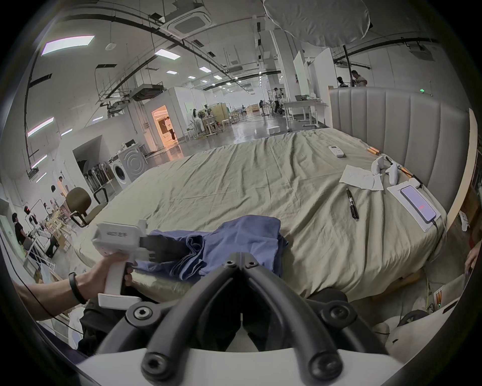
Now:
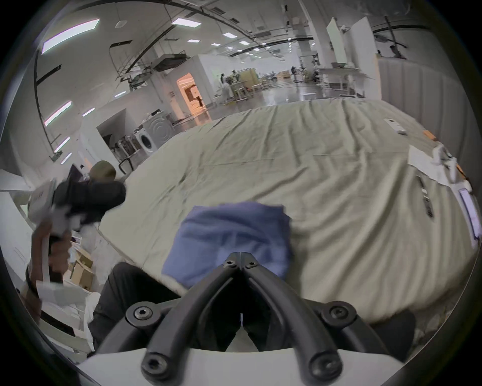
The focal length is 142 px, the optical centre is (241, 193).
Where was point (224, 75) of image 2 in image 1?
[197, 110]
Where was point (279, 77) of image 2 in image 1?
[248, 110]
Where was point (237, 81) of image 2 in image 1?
[208, 116]
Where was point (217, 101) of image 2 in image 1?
[189, 135]
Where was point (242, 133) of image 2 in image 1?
[205, 171]
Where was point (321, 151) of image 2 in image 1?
[263, 184]
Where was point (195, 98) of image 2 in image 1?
[168, 130]
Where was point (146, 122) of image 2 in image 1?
[121, 153]
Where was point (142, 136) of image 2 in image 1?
[116, 167]
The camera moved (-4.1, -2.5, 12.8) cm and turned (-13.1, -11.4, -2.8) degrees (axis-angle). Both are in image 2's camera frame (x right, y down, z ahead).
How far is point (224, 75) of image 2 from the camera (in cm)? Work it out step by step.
Same point in image 1: (197, 110)
Lens distortion: too large to triangulate
Depth ~ 531.3 cm
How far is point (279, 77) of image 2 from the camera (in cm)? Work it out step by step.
Same point in image 1: (248, 110)
Lens distortion: too large to triangulate
Depth ~ 502.6 cm
